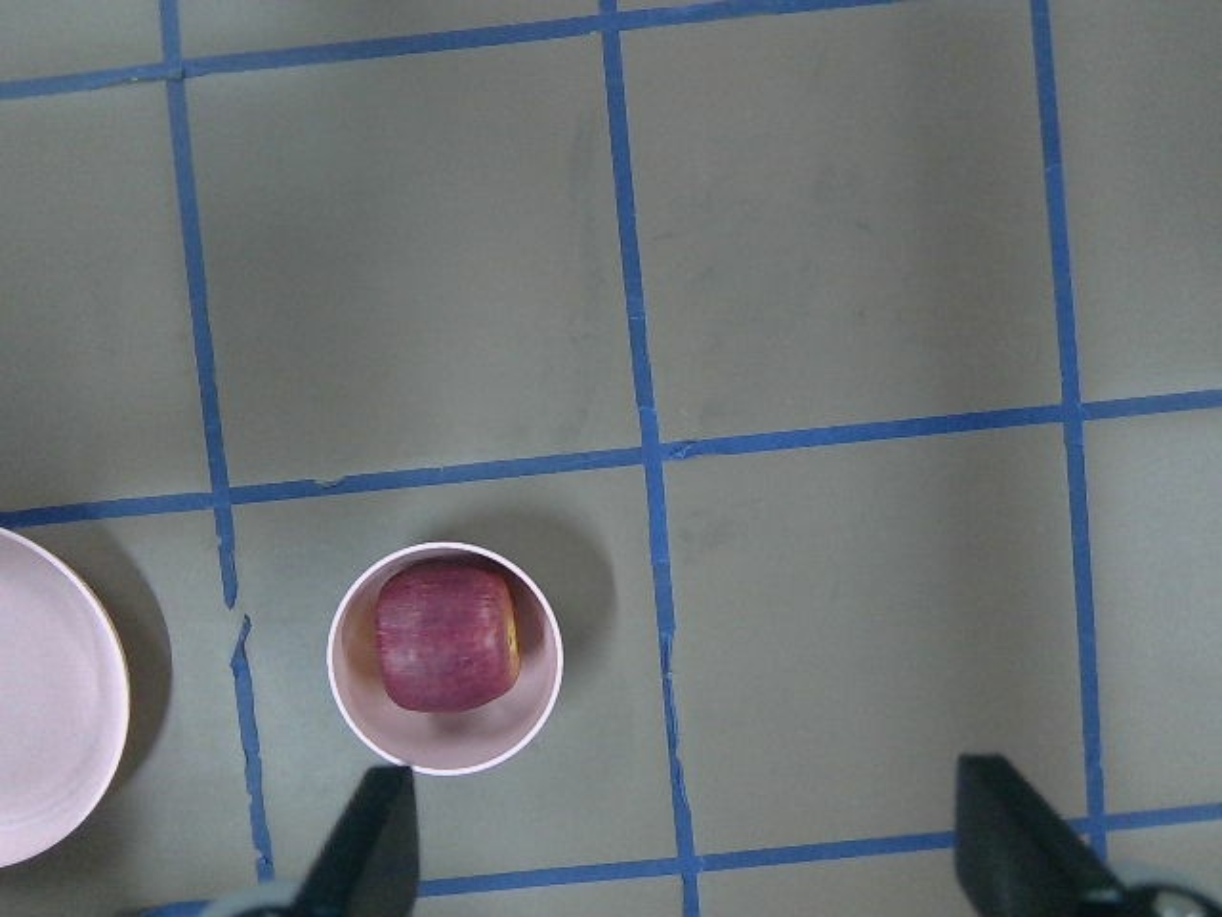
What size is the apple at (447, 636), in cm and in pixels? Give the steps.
Physical span ≈ 7.7 cm
Opposite edges: (447, 562), (447, 711)
Span in pixels = 711 - 562 = 149 px
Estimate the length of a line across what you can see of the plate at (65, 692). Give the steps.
Physical span ≈ 15.3 cm
Opposite edges: (64, 566), (64, 837)
Span in pixels = 837 - 566 = 271 px
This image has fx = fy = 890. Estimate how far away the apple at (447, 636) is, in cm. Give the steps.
Distance from the camera = focal length * physical span / span in pixels = 890 * 7.7 / 149 = 46.0 cm
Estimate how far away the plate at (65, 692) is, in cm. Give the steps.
Distance from the camera = focal length * physical span / span in pixels = 890 * 15.3 / 271 = 50.2 cm
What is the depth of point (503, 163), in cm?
48.6
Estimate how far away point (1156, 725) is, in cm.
50.4
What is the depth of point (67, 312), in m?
0.493
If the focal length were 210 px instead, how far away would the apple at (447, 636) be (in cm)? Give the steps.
Distance from the camera = focal length * physical span / span in pixels = 210 * 7.7 / 149 = 10.9 cm
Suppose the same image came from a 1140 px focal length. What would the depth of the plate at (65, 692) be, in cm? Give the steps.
Distance from the camera = focal length * physical span / span in pixels = 1140 * 15.3 / 271 = 64.4 cm
